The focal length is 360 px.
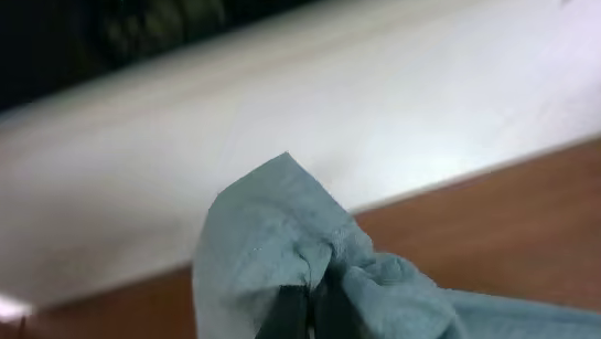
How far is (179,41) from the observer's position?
0.45 meters

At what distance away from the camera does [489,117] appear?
0.57 metres

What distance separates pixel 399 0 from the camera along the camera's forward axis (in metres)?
0.41

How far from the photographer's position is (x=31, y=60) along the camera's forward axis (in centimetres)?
45.6

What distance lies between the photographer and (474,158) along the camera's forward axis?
2.111 ft

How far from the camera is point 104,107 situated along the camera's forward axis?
451 millimetres

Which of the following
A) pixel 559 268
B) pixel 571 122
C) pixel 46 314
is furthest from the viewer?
pixel 46 314

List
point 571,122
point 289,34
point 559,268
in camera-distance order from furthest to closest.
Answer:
point 571,122 → point 559,268 → point 289,34

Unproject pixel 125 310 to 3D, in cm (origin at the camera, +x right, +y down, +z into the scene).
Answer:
(-33.6, 27.1, 70.4)

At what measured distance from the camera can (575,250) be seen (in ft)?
1.78

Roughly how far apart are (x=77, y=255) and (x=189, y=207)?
232 millimetres

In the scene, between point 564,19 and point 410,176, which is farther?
point 410,176

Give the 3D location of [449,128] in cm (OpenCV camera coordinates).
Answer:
(24.4, -6.7, 57.3)

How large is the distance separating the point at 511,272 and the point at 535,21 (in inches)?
14.63

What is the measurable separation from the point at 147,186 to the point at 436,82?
1.494 ft

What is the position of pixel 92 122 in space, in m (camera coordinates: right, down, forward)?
(-0.264, -0.060, 0.460)

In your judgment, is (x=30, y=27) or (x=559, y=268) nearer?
(x=30, y=27)

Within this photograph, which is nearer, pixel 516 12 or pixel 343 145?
pixel 516 12

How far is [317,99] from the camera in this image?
1.609 feet

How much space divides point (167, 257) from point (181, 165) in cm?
26.0

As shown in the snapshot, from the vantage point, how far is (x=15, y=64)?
1.497ft

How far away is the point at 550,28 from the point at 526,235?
32.4cm

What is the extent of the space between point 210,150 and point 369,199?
0.32m
